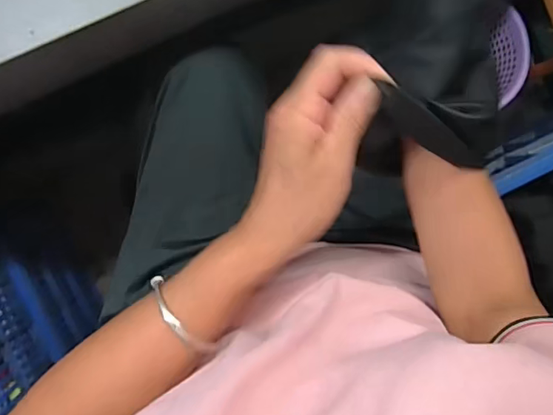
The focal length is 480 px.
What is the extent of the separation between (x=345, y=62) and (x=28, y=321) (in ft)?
2.474

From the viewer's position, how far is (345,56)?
27.7 centimetres

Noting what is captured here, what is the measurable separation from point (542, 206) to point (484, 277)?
435 millimetres

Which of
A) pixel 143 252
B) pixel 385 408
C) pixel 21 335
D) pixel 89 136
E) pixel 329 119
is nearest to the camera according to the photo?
pixel 385 408

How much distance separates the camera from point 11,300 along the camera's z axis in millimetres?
822

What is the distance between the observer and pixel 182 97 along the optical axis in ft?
1.711

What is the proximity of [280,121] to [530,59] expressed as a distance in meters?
0.808

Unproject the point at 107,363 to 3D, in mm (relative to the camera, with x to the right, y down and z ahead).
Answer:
(-109, 99, 341)

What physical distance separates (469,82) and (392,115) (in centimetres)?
7.8

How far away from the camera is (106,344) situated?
343 millimetres

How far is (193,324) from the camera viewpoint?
320 mm

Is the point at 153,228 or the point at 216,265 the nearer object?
the point at 216,265

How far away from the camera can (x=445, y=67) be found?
1.009 feet

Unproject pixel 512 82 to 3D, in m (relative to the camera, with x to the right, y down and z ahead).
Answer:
(0.478, -0.253, 0.895)

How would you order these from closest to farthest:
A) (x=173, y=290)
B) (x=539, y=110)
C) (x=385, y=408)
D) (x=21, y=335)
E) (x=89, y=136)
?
(x=385, y=408), (x=173, y=290), (x=21, y=335), (x=89, y=136), (x=539, y=110)

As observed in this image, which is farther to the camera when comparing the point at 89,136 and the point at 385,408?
the point at 89,136

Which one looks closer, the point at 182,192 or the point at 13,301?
the point at 182,192

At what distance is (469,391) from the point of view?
9.70 inches

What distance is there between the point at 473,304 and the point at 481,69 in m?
0.181

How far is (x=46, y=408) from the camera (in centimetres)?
34.3

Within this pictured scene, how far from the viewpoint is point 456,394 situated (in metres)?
0.246

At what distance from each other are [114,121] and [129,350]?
2.614 ft

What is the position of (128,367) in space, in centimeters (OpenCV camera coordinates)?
(-9.4, 10.1, 33.8)
